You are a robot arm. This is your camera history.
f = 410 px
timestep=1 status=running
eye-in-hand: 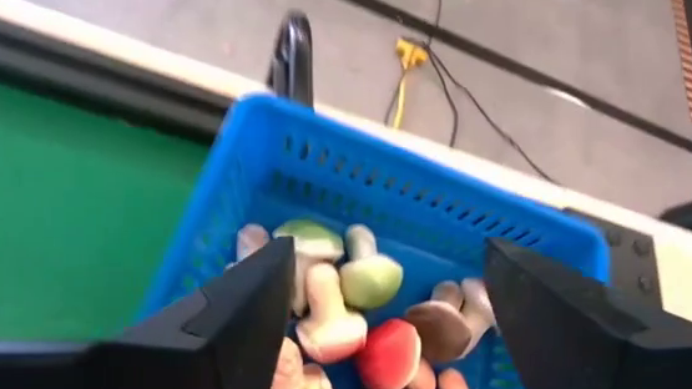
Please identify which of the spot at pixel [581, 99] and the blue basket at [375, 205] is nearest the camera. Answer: The blue basket at [375, 205]
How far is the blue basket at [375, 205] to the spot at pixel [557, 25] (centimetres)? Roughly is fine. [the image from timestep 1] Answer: About 192 centimetres
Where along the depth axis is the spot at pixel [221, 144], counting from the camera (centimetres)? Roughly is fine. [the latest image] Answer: About 13 centimetres
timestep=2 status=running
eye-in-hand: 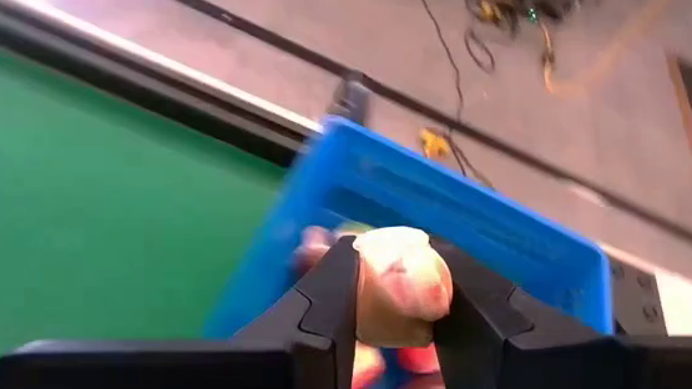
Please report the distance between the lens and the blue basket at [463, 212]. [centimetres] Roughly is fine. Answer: About 21 centimetres
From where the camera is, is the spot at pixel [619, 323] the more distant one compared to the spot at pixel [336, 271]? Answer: Yes
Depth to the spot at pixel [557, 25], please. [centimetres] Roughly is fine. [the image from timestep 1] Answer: About 170 centimetres
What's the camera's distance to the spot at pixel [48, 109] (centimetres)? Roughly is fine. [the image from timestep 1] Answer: About 17 centimetres
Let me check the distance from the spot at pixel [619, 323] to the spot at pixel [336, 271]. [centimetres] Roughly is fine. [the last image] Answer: About 21 centimetres
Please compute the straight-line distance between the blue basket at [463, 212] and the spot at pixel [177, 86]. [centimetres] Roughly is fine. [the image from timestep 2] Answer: About 17 centimetres
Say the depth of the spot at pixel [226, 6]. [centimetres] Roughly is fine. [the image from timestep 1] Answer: About 124 centimetres
